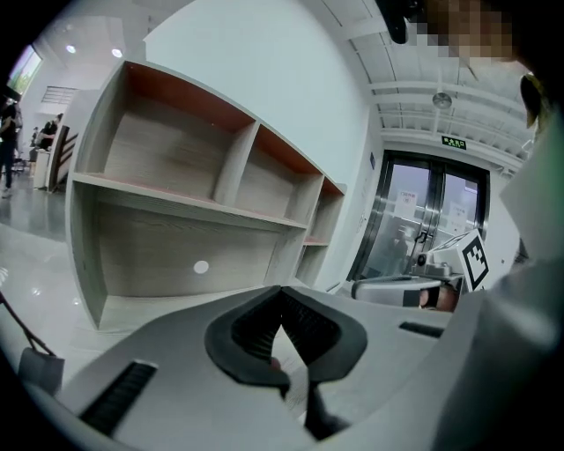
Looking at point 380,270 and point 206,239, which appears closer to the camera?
point 206,239

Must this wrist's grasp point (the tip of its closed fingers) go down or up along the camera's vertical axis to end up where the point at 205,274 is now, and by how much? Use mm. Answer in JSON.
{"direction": "down", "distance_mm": 126}

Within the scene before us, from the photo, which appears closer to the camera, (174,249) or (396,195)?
(174,249)

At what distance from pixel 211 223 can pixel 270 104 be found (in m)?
0.46

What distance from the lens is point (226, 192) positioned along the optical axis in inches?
11.32

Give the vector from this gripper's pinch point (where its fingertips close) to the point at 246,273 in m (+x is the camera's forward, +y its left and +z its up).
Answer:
(0.422, 0.153, -0.159)

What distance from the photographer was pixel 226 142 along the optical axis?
341mm

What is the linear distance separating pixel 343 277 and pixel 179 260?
2.26 metres

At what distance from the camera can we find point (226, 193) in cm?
28.5

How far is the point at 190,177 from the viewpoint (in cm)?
30.9

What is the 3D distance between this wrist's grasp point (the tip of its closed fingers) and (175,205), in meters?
0.34

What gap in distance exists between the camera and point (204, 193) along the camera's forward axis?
1.141 ft

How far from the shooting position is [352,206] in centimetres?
127.8

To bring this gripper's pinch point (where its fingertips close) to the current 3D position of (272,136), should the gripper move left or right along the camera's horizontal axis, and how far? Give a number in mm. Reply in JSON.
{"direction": "left", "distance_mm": 28}

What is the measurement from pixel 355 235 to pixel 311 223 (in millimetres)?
1307

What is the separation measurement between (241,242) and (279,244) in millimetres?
174

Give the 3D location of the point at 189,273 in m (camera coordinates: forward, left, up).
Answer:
(0.372, 0.298, -0.166)

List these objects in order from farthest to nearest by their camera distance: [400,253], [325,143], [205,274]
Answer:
1. [400,253]
2. [325,143]
3. [205,274]

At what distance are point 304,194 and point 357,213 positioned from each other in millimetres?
1251

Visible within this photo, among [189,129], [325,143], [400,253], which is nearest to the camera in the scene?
[189,129]

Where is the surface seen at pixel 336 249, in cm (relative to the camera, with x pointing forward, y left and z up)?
(125.9, -55.6, -26.6)

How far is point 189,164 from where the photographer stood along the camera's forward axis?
296 mm

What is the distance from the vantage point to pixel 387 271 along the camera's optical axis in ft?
5.69

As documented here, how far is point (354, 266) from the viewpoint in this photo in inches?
81.47

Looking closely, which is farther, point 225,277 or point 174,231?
point 225,277

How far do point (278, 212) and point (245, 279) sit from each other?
12.71 inches

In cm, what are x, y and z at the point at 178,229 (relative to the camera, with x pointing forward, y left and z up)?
(32.1, 28.7, -1.8)
